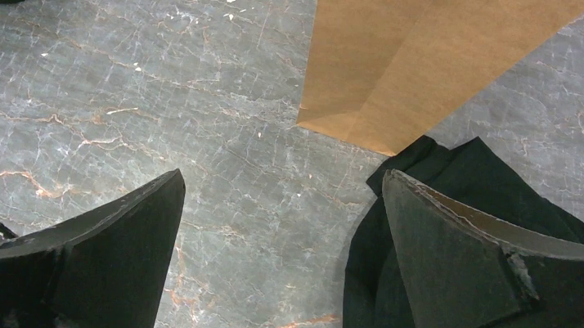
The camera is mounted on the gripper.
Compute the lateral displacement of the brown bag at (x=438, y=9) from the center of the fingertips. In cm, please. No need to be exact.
I'd say 8cm to the right.
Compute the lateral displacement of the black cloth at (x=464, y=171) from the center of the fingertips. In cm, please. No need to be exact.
I'd say 19cm to the right.
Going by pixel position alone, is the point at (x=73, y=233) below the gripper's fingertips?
Yes.
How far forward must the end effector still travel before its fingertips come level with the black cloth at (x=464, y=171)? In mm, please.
Around 121mm to go.
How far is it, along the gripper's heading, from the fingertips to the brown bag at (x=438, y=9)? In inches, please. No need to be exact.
About 4in along the axis.
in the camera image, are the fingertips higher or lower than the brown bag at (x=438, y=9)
The fingertips are lower in the camera image.
